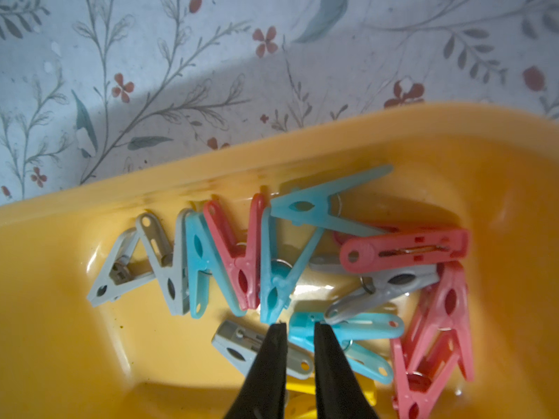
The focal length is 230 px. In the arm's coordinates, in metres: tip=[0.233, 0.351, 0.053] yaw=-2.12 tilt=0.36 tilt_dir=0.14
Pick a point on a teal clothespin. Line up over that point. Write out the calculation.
Teal clothespin: at (359, 325)
Going straight down, the gripper lands at: (315, 292)
Offset right in the picture ≈ 0.023 m
Offset up in the picture ≈ -0.009 m
Picture right, in the arm's axes = (cos(yaw), sin(yaw)) = (cos(-2.12), sin(-2.12)) = (-0.522, -0.853)
Picture up, in the arm's axes = (-sin(yaw), cos(yaw)) = (0.853, -0.522)
Move = offset right × picture right + offset up × picture up = 0.023 × (-0.522, -0.853) + (-0.009) × (0.853, -0.522) = (-0.020, -0.015) m
New position = tip + move = (0.233, 0.351) + (-0.020, -0.015) = (0.213, 0.336) m
Distance to move = √((-0.020)² + (-0.015)²) = 0.025 m
Lined up before moving (within 0.02 m)? 0.025 ≥ 0.02, so no
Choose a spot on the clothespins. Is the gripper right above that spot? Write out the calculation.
Clothespins: at (278, 276)
Going straight down, the gripper lands at: (315, 292)
Offset right in the picture ≈ -0.017 m
Offset up in the picture ≈ 0.013 m
Picture right, in the arm's axes = (cos(yaw), sin(yaw)) = (cos(-2.12), sin(-2.12)) = (-0.522, -0.853)
Picture up, in the arm's axes = (-sin(yaw), cos(yaw)) = (0.853, -0.522)
Move = offset right × picture right + offset up × picture up = -0.017 × (-0.522, -0.853) + 0.013 × (0.853, -0.522) = (0.020, 0.008) m
New position = tip + move = (0.233, 0.351) + (0.020, 0.008) = (0.253, 0.359) m
Distance to move = √(0.020² + 0.008²) = 0.022 m
Lined up (within 0.02 m)? 0.022 ≥ 0.02, so no
